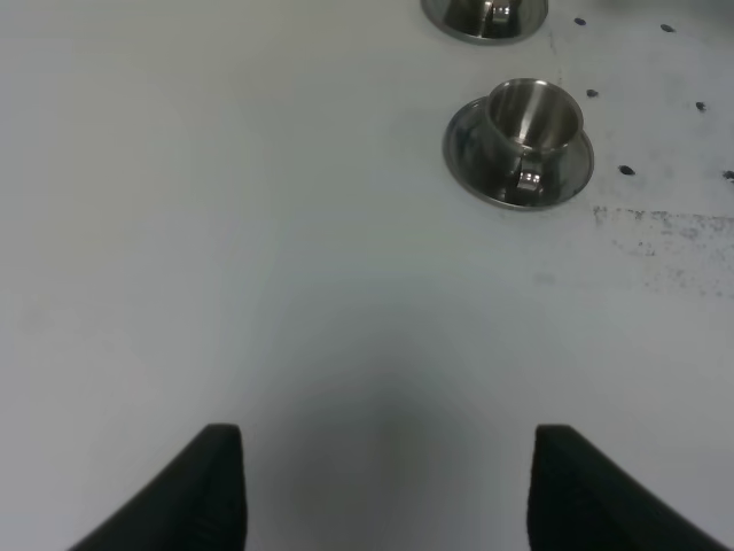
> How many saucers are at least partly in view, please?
Two saucers.
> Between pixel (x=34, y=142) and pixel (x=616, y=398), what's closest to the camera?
Pixel (x=616, y=398).
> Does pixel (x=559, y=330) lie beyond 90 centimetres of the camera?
No.
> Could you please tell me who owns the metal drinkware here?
Sorry, the photo can't show that.
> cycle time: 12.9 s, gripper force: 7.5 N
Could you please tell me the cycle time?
12.9 s
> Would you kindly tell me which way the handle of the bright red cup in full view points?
The cup in full view is actually silver rather than red, and its handle points toward the bottom of the photo.
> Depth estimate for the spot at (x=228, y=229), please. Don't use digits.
Forty-four centimetres.
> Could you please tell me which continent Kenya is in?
Kenya is in Africa.
